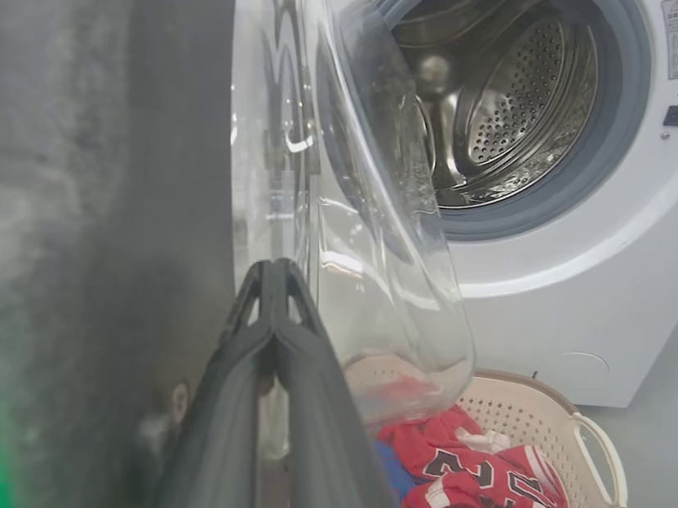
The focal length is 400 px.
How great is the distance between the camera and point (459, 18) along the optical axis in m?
0.710

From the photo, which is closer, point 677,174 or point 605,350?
point 677,174

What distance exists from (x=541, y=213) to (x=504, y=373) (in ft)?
0.721

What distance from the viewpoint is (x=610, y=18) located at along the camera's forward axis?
41.8cm

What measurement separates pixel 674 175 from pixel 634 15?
0.633ft

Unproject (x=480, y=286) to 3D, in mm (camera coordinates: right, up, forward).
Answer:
(195, -45, 584)

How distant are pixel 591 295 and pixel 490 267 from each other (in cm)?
13.5

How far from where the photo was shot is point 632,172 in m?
0.497

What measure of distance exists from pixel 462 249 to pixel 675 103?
0.277 metres

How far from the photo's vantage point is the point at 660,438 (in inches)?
26.12

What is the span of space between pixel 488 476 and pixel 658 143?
1.428 feet

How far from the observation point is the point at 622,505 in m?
0.415

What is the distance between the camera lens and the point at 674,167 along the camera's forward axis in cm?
49.0

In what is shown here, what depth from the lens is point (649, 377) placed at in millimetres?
769

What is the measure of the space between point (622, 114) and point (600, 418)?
49.2 centimetres

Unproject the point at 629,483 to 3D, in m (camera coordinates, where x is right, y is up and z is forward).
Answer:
(0.410, -0.326, 0.598)

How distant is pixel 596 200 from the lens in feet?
1.705

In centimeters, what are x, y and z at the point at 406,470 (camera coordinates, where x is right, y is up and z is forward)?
(8.5, -27.6, 52.3)

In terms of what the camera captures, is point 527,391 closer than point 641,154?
No

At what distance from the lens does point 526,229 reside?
1.787 feet

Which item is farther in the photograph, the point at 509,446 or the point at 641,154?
the point at 509,446
